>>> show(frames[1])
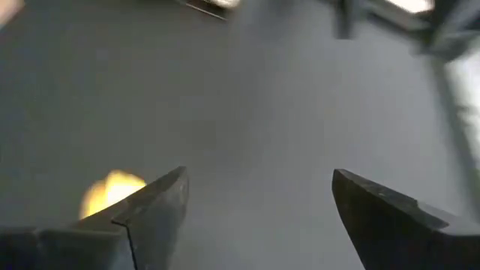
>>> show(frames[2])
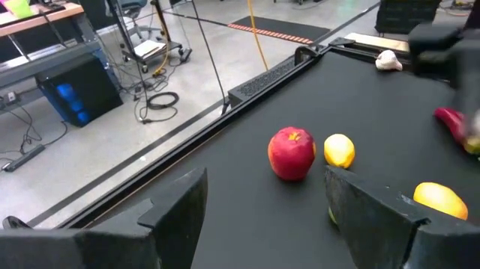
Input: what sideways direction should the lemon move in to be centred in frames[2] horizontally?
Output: left
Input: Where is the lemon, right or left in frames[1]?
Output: left
